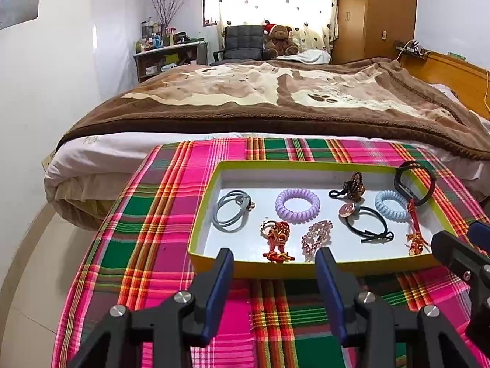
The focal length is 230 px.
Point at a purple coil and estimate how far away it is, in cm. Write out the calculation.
Location: (294, 217)
Endpoints: (275, 205), (320, 205)
Size in the image = 320 − 275 = 45 px
True size ≈ 5.2 cm
Distance from the camera = focal length × true size ÷ size in the image = 230 × 5.2 ÷ 45 = 26.6 cm
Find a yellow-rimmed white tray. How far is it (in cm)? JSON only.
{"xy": [261, 178], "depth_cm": 29.7}
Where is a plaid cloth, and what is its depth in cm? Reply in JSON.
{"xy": [273, 361], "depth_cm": 13.6}
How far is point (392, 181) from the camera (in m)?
0.296
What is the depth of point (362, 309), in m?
0.070
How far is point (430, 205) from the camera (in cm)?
24.3
